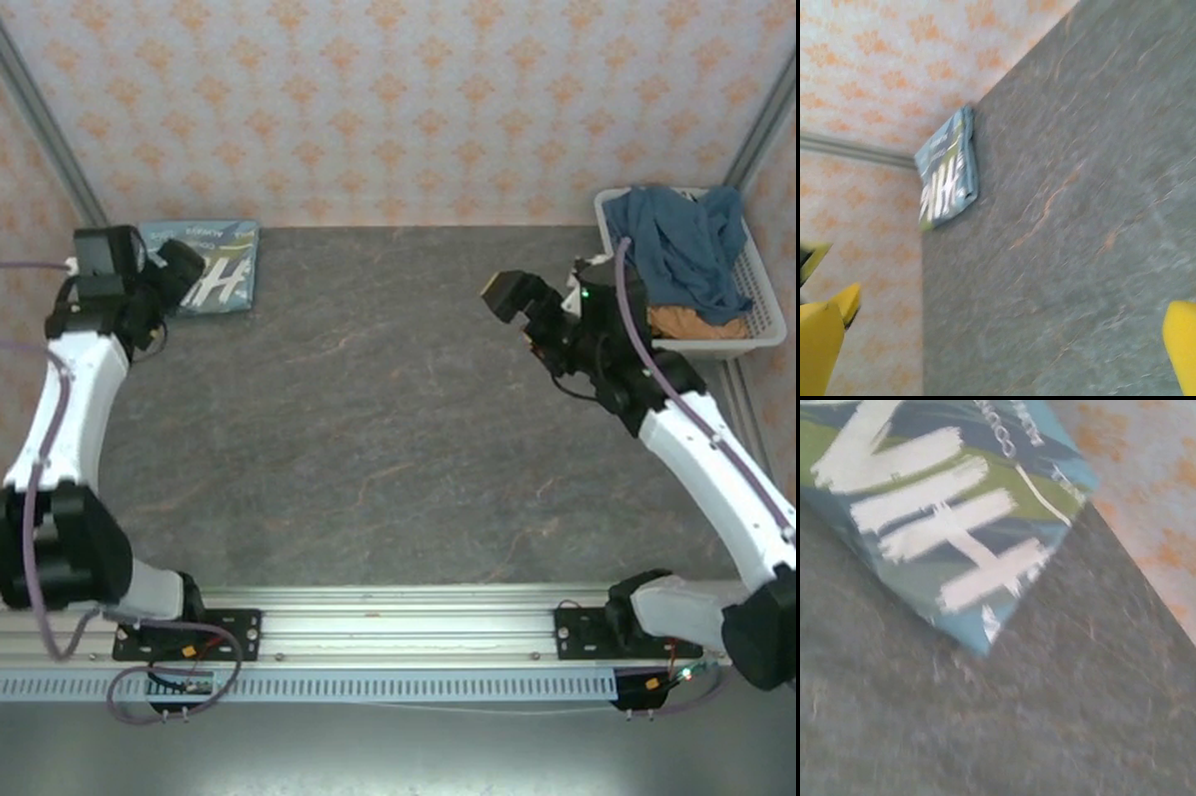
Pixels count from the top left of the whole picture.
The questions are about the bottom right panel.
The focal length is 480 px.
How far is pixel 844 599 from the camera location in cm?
30.4

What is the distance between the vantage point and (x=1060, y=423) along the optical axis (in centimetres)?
40.0

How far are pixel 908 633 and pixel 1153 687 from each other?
26.5 cm

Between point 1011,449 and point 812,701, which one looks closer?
point 812,701

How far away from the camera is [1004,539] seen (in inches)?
13.71

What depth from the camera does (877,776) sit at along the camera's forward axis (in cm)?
29.5

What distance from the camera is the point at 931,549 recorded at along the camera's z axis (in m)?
0.315

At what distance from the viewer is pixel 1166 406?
1.248 ft

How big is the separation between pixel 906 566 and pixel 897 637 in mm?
50

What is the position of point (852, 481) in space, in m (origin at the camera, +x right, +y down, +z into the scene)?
(-0.085, -0.068, 0.281)

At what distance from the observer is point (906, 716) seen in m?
0.313

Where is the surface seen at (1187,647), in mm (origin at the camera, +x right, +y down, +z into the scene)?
(205, 54, 512)

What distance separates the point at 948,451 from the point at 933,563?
0.252 feet

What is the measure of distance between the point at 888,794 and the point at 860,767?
0.086ft

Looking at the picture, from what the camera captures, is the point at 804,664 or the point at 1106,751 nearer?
the point at 804,664

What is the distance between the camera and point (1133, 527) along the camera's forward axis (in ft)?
1.553

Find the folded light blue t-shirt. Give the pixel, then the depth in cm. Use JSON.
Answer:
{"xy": [902, 480], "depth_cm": 30.0}

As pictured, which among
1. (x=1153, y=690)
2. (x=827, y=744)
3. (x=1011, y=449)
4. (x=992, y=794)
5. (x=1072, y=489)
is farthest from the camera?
(x=1153, y=690)
